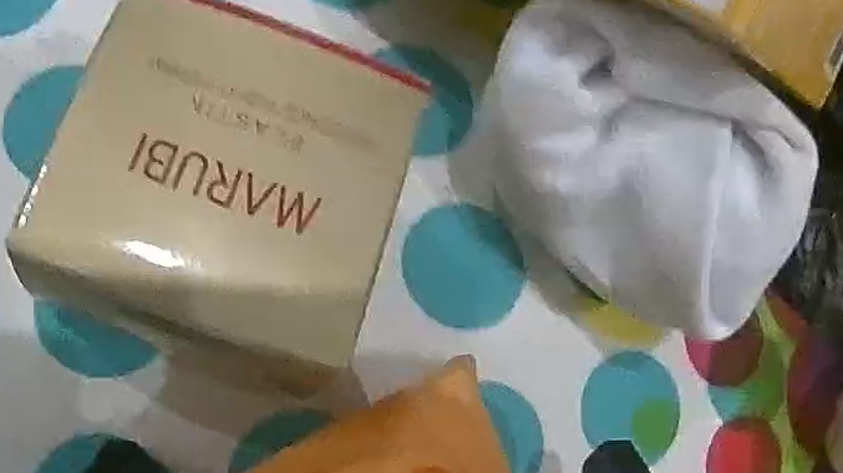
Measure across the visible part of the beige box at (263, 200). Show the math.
Actual size ≈ 4.2 cm
Endpoints: (63, 121), (382, 247)
Apparent size = √((382 - 63)² + (247 - 121)²) = 343 px
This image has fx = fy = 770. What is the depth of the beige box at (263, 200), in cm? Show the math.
Depth = focal length × actual size / apparent size = 770 × 4.2 / 343 = 9.4 cm
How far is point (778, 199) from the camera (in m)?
0.104
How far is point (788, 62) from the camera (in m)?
0.103
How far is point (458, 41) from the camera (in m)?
0.154
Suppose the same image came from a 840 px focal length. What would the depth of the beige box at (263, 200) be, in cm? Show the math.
Depth = focal length × actual size / apparent size = 840 × 4.2 / 343 = 10.3 cm
